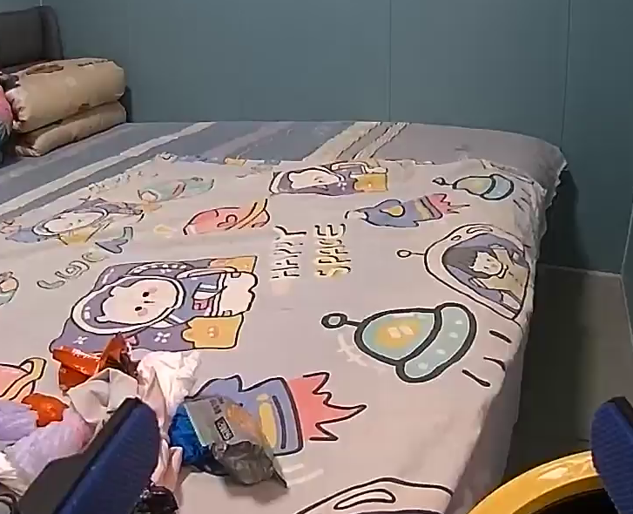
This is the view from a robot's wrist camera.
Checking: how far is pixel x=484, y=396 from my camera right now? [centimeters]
48.5 centimeters
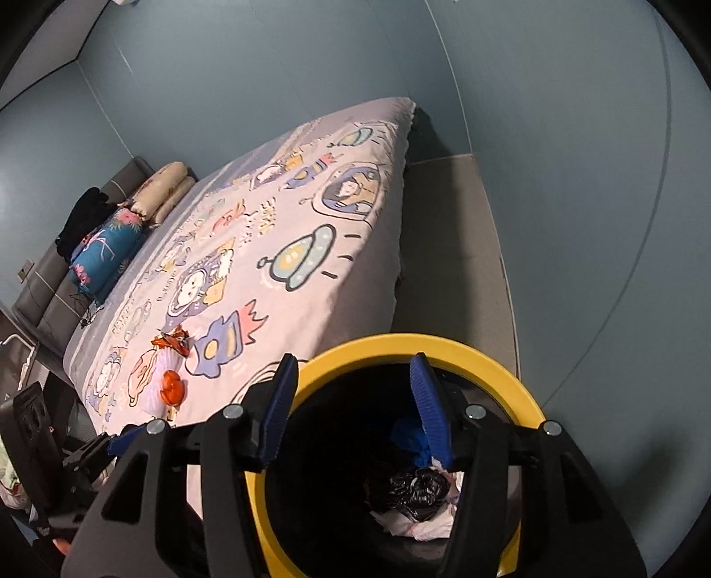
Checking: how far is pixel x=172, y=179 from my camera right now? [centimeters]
165.4 centimeters
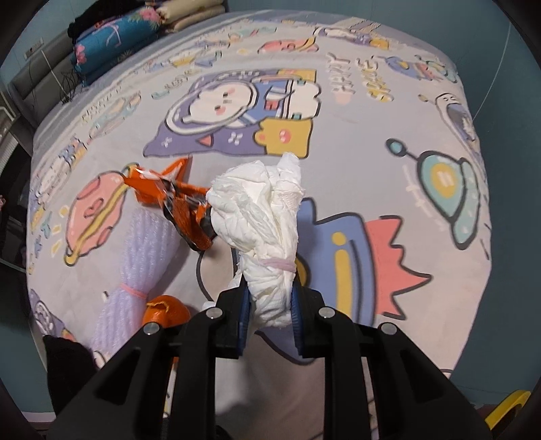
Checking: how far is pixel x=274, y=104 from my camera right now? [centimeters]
27.6 centimeters
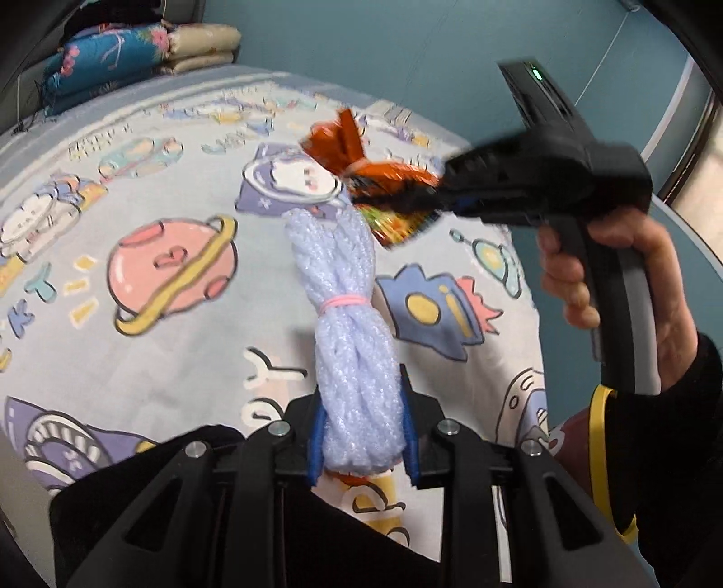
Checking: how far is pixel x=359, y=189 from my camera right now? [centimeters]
21.7 centimeters
